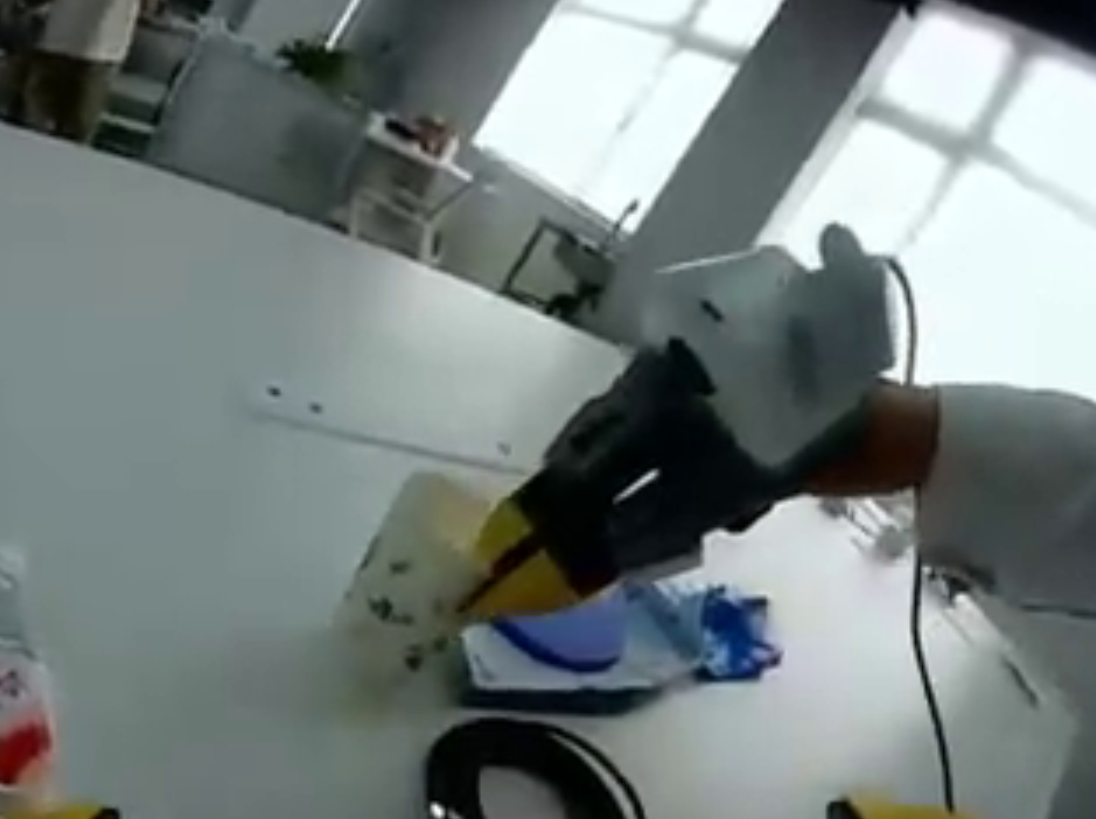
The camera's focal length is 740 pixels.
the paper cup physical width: 4.3 cm
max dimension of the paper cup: 9.6 cm
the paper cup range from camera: 30.6 cm
